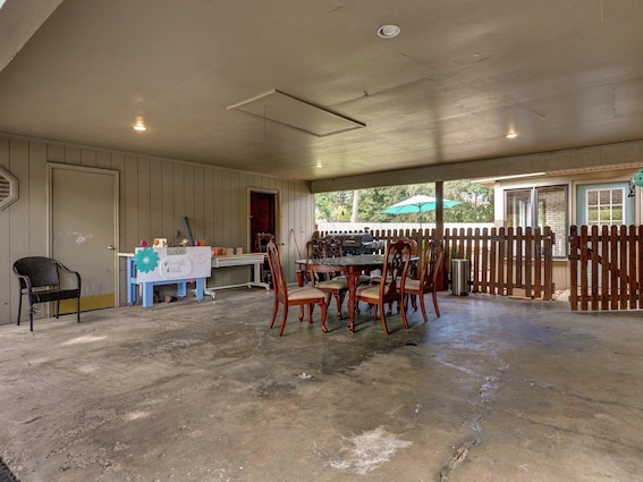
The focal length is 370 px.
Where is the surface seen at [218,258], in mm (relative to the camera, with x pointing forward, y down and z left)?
(6630, 300, 1816)

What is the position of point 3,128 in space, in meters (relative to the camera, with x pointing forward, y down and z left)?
(4.72, -1.40, 3.95)

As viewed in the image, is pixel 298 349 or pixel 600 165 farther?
pixel 600 165

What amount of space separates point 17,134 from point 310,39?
4.57 meters

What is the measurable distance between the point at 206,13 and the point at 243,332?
3.12 metres

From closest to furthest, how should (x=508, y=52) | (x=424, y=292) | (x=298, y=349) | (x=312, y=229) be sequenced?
(x=508, y=52), (x=298, y=349), (x=424, y=292), (x=312, y=229)

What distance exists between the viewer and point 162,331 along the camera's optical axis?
14.3 feet

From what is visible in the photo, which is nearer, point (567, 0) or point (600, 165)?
point (567, 0)

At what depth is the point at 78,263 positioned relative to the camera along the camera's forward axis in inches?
221

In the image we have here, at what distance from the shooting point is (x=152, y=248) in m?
5.71

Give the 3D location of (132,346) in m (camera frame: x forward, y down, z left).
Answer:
(3.78, 1.06, 1.90)

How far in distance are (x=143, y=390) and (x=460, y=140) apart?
4976mm

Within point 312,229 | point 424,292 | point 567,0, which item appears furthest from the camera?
point 312,229

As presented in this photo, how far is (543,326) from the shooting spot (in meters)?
4.36

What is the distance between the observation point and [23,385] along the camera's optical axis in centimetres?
283

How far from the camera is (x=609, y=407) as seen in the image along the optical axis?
228 cm

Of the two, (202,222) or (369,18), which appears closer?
(369,18)

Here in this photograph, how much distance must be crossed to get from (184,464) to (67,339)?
3.09 metres

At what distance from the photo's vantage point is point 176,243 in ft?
22.4

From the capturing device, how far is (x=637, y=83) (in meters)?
3.36

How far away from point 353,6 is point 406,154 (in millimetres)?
4406

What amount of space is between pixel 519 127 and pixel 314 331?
144 inches

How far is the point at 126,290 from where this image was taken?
6145 mm
